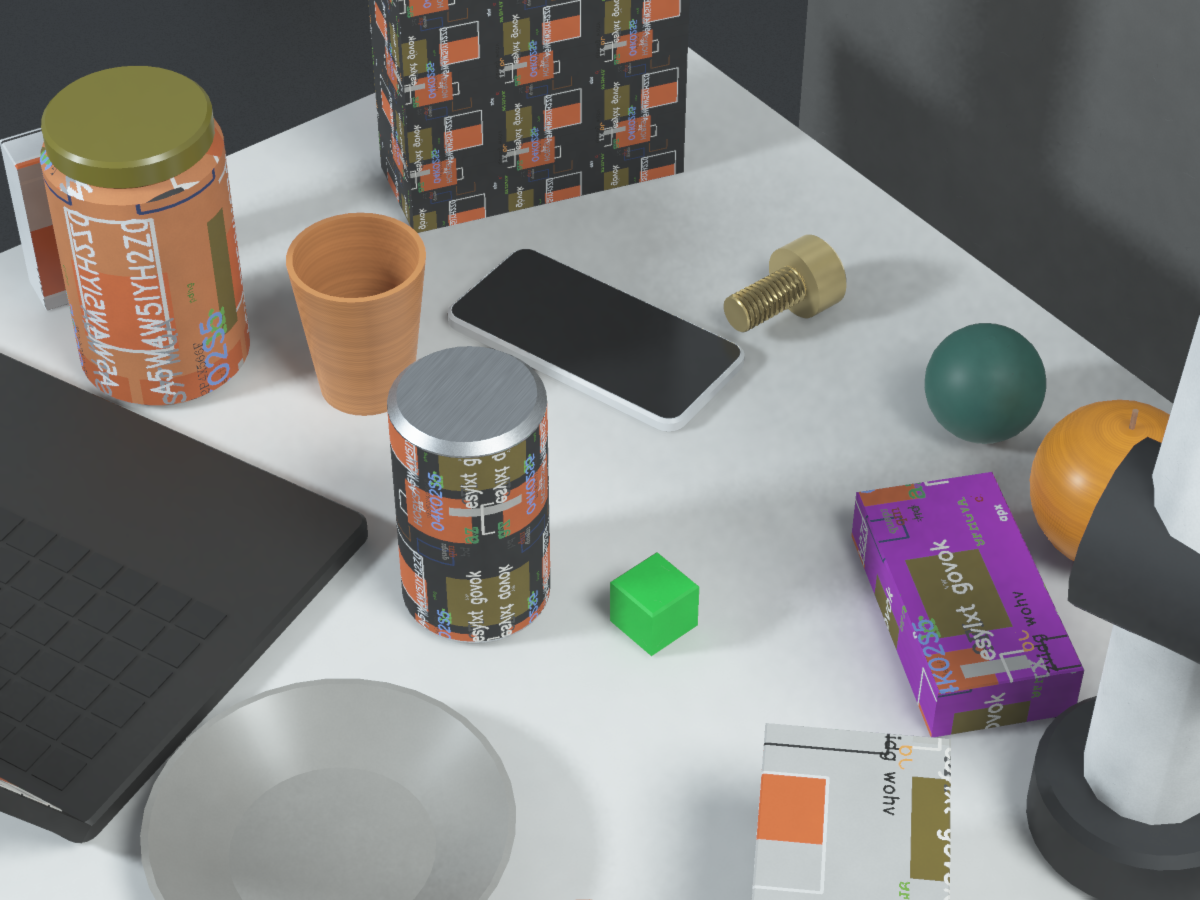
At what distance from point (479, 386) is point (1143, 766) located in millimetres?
305

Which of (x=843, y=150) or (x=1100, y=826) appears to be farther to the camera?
(x=843, y=150)

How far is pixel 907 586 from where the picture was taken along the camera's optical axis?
1037mm

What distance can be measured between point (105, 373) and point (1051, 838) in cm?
49.5

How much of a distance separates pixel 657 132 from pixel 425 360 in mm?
311

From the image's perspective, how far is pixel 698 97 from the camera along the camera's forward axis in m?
1.34

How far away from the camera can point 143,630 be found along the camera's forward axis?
3.416 feet

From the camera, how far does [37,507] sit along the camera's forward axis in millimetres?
1096

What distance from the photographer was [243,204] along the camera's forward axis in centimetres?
127.3

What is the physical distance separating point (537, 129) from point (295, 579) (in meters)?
0.30

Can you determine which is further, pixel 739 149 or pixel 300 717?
pixel 739 149

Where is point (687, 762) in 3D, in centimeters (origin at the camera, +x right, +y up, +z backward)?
(3.7, -13.1, -100.7)

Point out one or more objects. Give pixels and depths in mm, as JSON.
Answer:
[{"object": "can", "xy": [471, 492], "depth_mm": 983}, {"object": "block", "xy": [654, 603], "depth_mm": 1034}]

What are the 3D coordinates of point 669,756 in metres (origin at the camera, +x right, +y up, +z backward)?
(0.029, -0.128, -1.009)

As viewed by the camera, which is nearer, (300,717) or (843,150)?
(300,717)

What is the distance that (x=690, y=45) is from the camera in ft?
9.15

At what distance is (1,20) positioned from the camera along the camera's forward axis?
2.82 metres

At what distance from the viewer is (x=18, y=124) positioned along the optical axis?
267.6 cm
